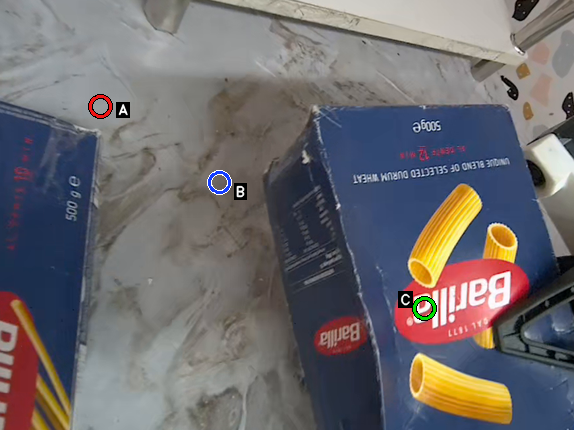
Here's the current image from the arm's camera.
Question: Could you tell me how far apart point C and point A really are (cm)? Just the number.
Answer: 22.9

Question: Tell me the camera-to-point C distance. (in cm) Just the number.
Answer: 21.2

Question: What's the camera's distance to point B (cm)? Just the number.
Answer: 32.1

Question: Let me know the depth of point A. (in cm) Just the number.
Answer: 29.4

